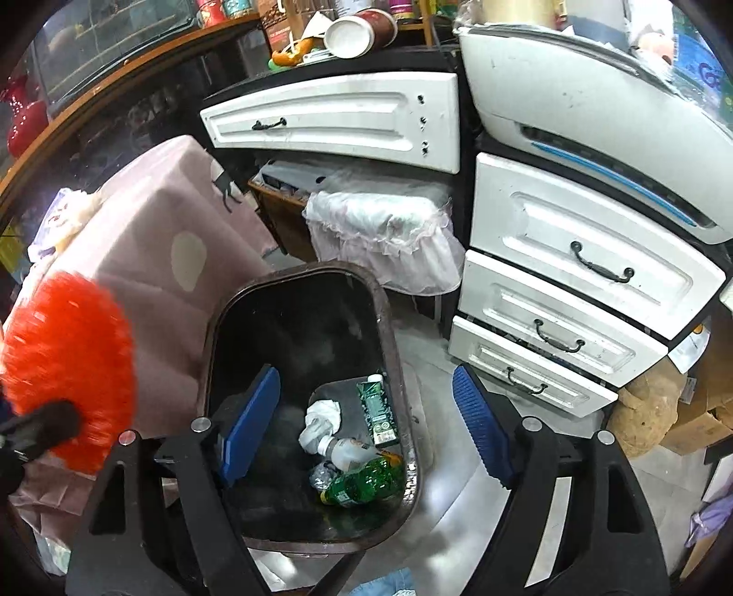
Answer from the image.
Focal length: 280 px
Operator: Is the surface at <149, 359> in front of the surface at <429, 107>, as seen from the camera?
Robot: yes
Operator: How much distance separates the camera from the surface at <505, 191> in centimetres? Leave out the unit.
Robot: 33.4
Operator: Tell me the distance from the viewpoint to the surface at <140, 346>. Give it in centimetres. Leave out the unit.
Robot: 18.6
Operator: Need depth of the surface at <509, 479> from the camera. Give it in centimetres. Leave out the unit.
Robot: 5.8
Operator: quick check: the surface at <416, 108> or the surface at <495, 211> closer to cam?
Robot: surface at <416, 108>
